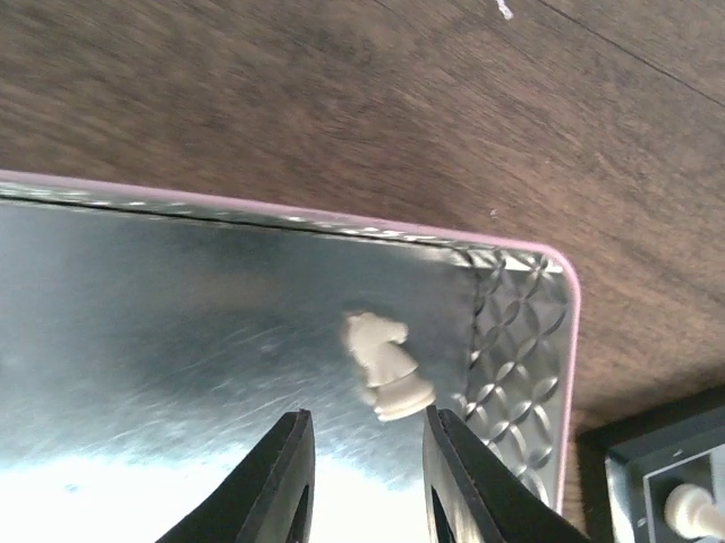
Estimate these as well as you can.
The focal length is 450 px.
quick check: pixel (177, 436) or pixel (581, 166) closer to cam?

Going with pixel (177, 436).

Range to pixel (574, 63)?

Roughly 6.3 inches.

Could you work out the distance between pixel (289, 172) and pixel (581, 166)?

Around 4.2 inches, point to point.

